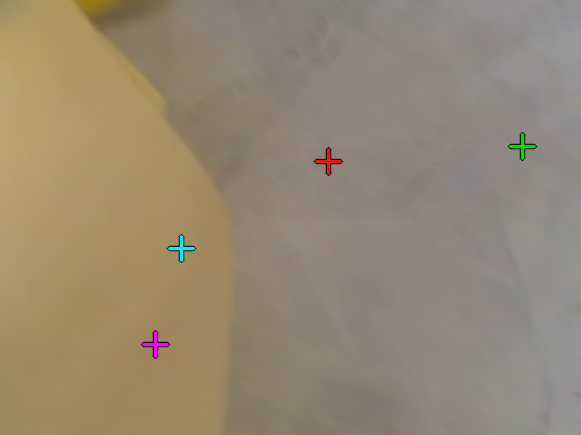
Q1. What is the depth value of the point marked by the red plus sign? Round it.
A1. Looks like 6 inches.

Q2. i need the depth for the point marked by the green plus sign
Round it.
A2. Maybe 6 inches.

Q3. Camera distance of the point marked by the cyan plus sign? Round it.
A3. 6 inches.

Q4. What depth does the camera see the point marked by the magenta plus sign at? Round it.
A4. I'd say 5 inches.

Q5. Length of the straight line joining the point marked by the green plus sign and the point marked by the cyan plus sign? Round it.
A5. Somewhere around 3 inches.

